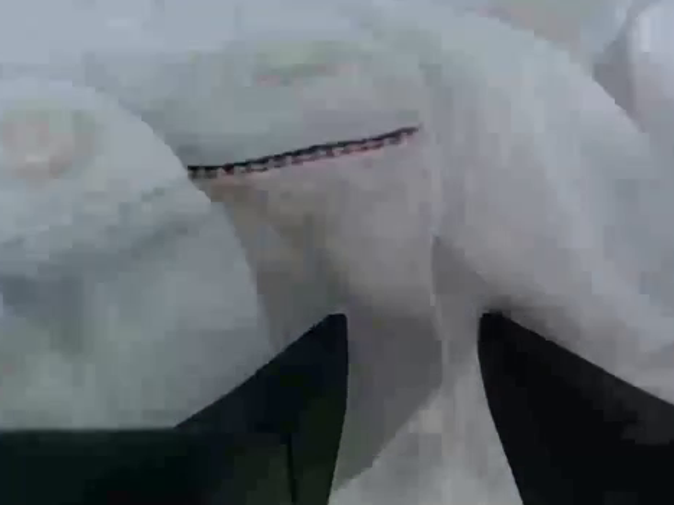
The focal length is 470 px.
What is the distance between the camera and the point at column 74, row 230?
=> Its depth is about 11.6 centimeters.
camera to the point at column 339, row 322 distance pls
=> Around 9.8 centimeters.
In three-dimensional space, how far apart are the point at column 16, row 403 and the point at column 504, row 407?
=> That's roughly 11.6 centimeters.
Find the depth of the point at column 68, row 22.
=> Looks like 11.2 centimeters.
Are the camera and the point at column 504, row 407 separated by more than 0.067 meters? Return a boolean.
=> true
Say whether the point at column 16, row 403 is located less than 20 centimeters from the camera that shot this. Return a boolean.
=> true
